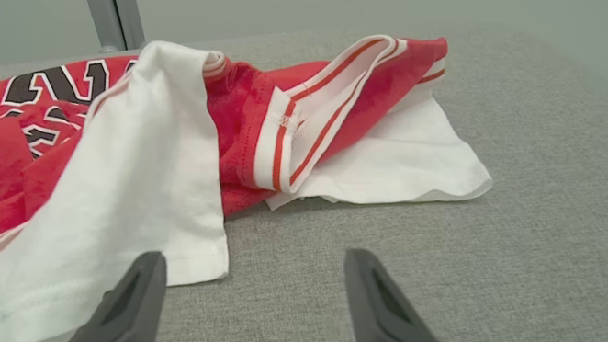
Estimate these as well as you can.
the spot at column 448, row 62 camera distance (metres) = 0.384
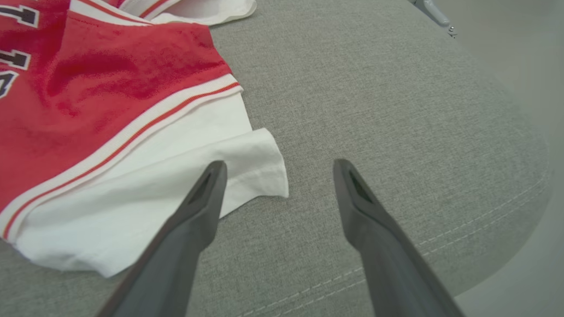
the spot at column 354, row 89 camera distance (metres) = 0.211
